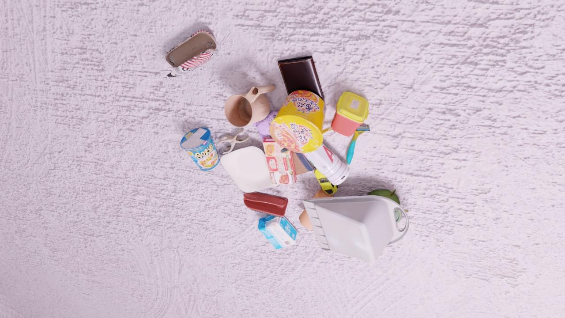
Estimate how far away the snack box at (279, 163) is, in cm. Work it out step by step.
Edges: (270, 137), (281, 184)
True size across the line of sight ≈ 14.0 cm
Size in the image = √((281 − 270)² + (184 − 137)²) = 48 px
Focal length ≈ 410 px
Distance from the camera = focal length × true size / size in the image = 410 × 14.0 / 48 = 119.6 cm
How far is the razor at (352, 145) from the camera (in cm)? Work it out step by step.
Edges: (368, 124), (346, 162)
True size across the line of sight ≈ 11.7 cm
Size in the image = √((368 − 346)² + (162 − 124)²) = 44 px
Distance from the camera = focal length × true size / size in the image = 410 × 11.7 / 44 = 109.0 cm
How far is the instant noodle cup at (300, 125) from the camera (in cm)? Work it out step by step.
Edges: (297, 90), (297, 152)
True size across the line of sight ≈ 15.9 cm
Size in the image = 152 − 90 = 62 px
Distance from the camera = focal length × true size / size in the image = 410 × 15.9 / 62 = 105.1 cm
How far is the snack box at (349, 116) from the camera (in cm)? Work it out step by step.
Edges: (358, 95), (342, 134)
True size across the line of sight ≈ 10.7 cm
Size in the image = √((358 − 342)² + (134 − 95)²) = 42 px
Distance from the camera = focal length × true size / size in the image = 410 × 10.7 / 42 = 104.5 cm
